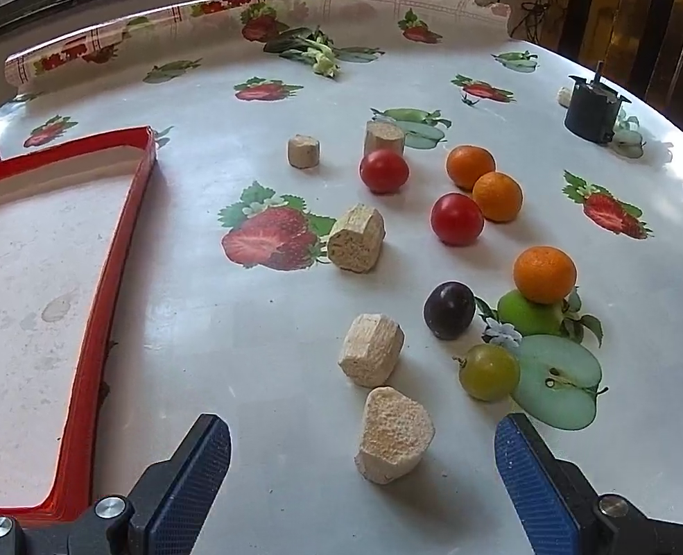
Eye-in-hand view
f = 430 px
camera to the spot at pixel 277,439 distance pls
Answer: About 6.6in from the camera.
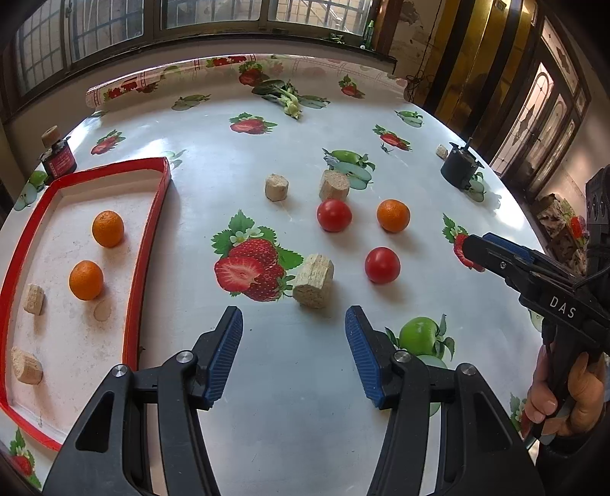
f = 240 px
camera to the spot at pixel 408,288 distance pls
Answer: About 8.0in from the camera.
